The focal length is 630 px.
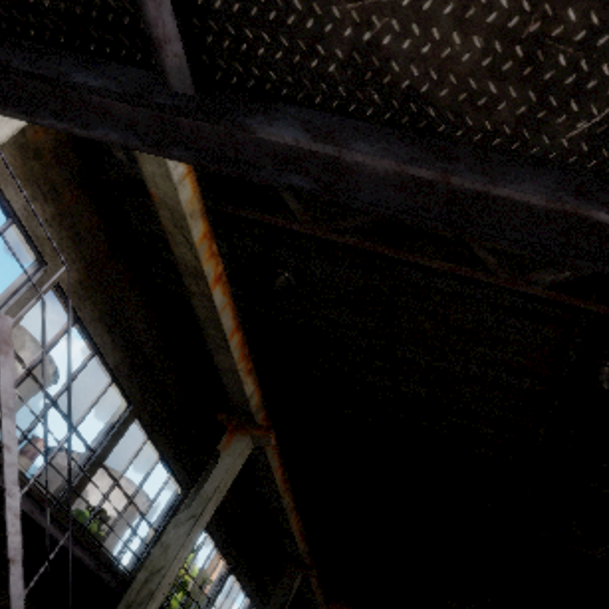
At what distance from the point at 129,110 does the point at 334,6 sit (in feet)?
3.16

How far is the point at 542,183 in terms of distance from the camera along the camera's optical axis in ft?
6.78

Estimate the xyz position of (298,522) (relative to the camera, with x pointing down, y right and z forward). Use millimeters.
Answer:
(6187, -129, 17501)

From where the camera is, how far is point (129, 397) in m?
14.6

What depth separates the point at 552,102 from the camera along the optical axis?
1.99 metres

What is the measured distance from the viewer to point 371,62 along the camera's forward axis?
2217mm

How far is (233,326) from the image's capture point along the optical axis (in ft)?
37.8

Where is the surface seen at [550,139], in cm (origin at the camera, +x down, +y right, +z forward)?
(-53, 81, 207)

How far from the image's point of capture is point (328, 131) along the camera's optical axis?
2.36 metres

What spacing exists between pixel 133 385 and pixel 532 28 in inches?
539

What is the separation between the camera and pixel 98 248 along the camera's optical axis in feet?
42.1

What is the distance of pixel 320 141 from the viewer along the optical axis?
7.61 ft

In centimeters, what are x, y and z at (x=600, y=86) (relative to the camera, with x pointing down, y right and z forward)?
(-64, 88, 188)

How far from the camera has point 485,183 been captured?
2093 millimetres
